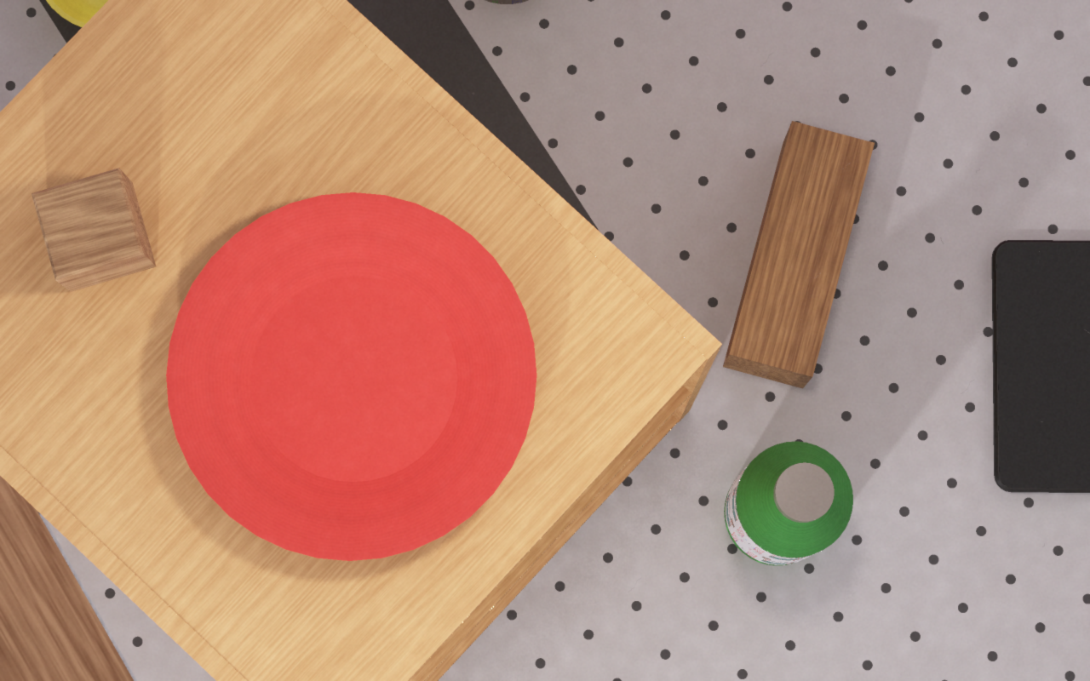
- the surface at <372, 465> camera depth (feet): 4.1
- range to the bottle at <788, 504> (feet): 4.6
- range to the plate at <351, 376> (feet): 4.1
- front-most of the block at <799, 254>, the surface at <334, 236>: surface at <334, 236>
- straight-line distance the surface at <188, 196> to the bottle at <788, 504> (feet): 1.1
